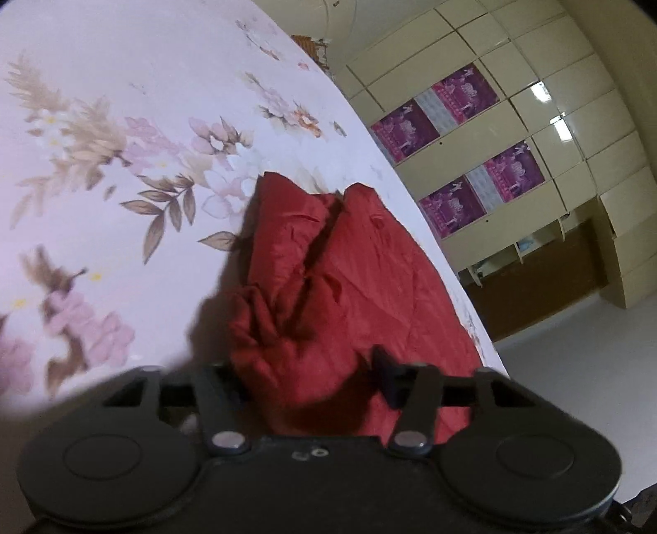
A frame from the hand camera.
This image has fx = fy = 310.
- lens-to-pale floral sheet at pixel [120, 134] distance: 13.3 cm.
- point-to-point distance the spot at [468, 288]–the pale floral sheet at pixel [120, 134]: 343.7 cm.
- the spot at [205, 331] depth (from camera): 13.2 cm.
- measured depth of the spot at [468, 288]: 313.4 cm.
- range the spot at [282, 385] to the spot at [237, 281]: 7.7 cm.
